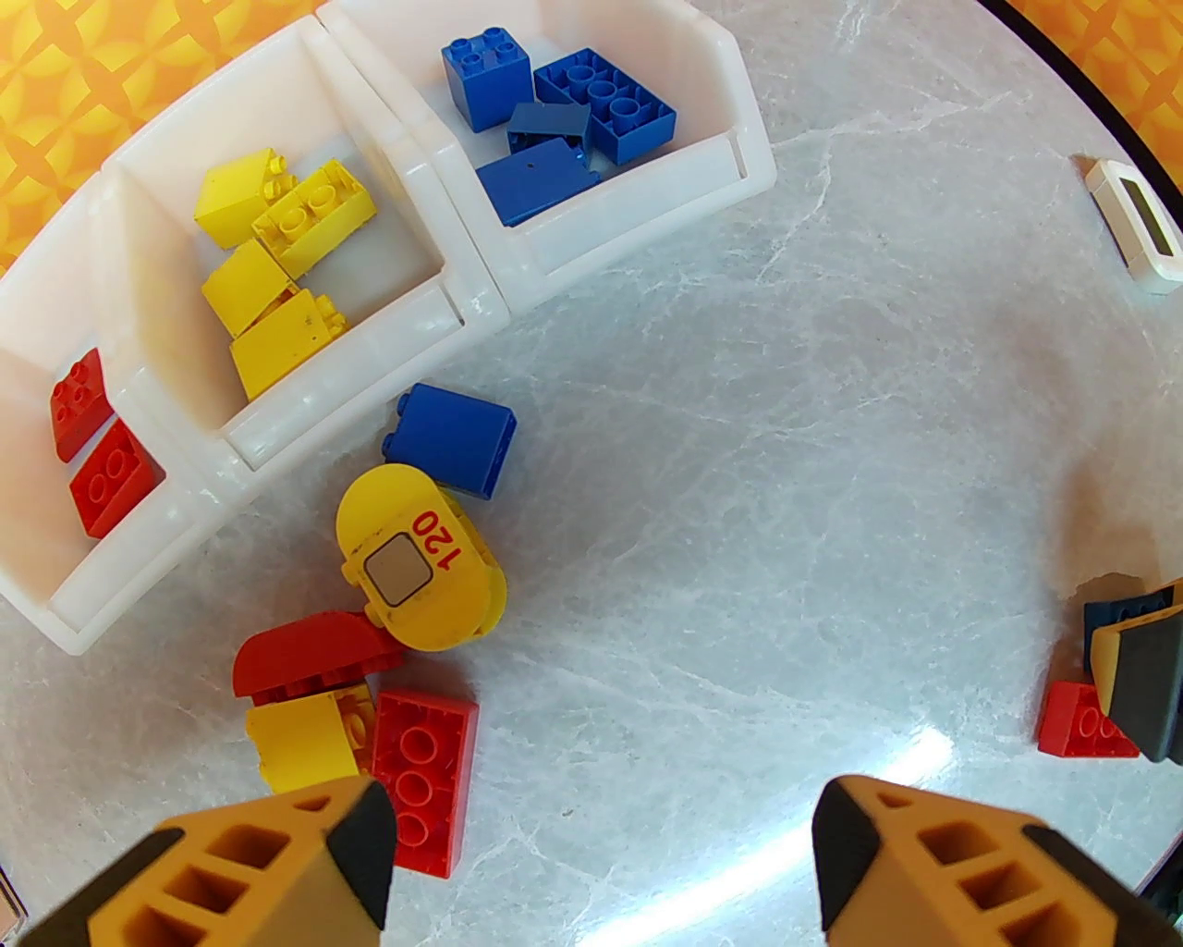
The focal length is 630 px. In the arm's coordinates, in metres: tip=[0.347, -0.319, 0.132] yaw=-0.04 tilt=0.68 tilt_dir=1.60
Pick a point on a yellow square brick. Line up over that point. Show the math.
Yellow square brick: at (310, 222)
Going straight down, the gripper lands at: (574, 696)
Gap right in the picture ≈ -0.114 m
Gap up in the picture ≈ 0.186 m
Picture right, in the arm's axes = (cos(yaw), sin(yaw)) = (cos(-0.04), sin(-0.04)) = (0.999, -0.040)
Picture up, in the arm's axes = (-sin(yaw), cos(yaw)) = (0.040, 0.999)
Move = gap right × picture right + gap up × picture up = -0.114 × (0.999, -0.040) + 0.186 × (0.040, 0.999) = (-0.106, 0.190) m
Goal = tip + move = (0.347, -0.319) + (-0.106, 0.190) = (0.241, -0.129) m
Length of the move = √((-0.106)² + 0.190²) = 0.218 m
Already lined up (within 0.02 m)? 0.218 ≥ 0.02, so no
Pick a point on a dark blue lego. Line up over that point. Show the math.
Dark blue lego: at (449, 436)
Going straight down, the gripper lands at: (574, 696)
Gap right in the picture ≈ -0.043 m
Gap up in the picture ≈ 0.089 m
Picture right, in the arm's axes = (cos(yaw), sin(yaw)) = (cos(-0.04), sin(-0.04)) = (0.999, -0.040)
Picture up, in the arm's axes = (-sin(yaw), cos(yaw)) = (0.040, 0.999)
Move = gap right × picture right + gap up × picture up = -0.043 × (0.999, -0.040) + 0.089 × (0.040, 0.999) = (-0.039, 0.091) m
Goal = tip + move = (0.347, -0.319) + (-0.039, 0.091) = (0.308, -0.228) m
Length of the move = √((-0.039)² + 0.091²) = 0.099 m
Already lined up (within 0.02 m)? 0.099 ≥ 0.02, so no
